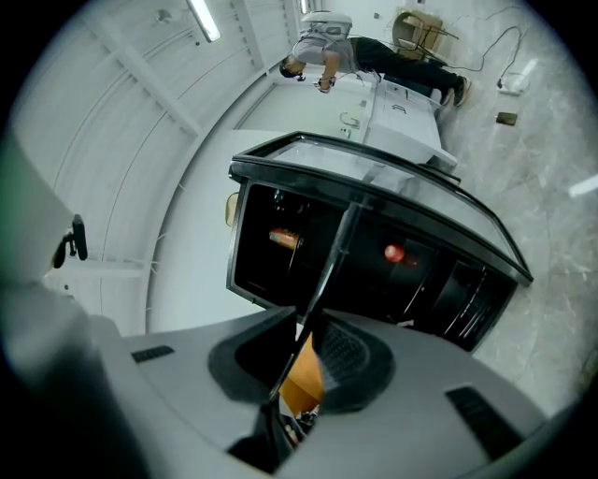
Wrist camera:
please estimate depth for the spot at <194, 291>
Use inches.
47.5 in
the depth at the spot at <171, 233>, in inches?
54.1 in
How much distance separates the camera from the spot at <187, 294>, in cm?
121.5 cm
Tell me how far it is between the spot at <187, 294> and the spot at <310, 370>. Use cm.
140.4 cm
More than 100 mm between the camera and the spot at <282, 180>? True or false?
true
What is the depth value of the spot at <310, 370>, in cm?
76.2 cm
